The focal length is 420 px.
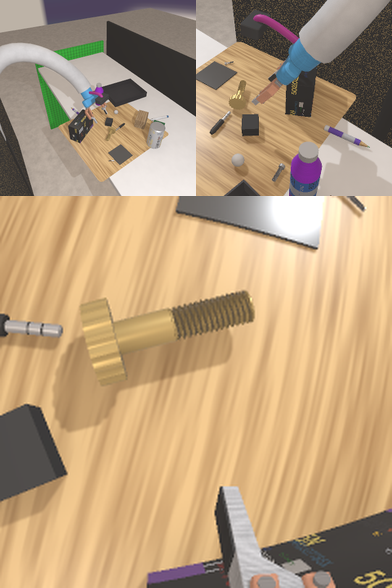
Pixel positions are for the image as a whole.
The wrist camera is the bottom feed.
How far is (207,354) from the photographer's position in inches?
8.19

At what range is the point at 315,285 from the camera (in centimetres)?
21.8

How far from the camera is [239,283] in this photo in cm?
21.4

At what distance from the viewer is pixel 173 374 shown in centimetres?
20.5

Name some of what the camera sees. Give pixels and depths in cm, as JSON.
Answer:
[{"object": "bolt", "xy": [154, 328], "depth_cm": 18.0}, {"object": "block", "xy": [10, 453], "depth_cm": 17.1}]

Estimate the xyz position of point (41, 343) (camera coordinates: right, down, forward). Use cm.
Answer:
(-7.7, -2.5, 20.1)

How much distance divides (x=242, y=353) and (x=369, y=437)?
0.082m

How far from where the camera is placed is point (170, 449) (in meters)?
0.201

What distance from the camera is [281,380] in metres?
0.210

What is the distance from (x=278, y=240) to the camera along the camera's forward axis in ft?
0.720

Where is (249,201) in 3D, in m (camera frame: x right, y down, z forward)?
(0.032, -0.105, 0.218)

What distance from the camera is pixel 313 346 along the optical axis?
0.214 metres
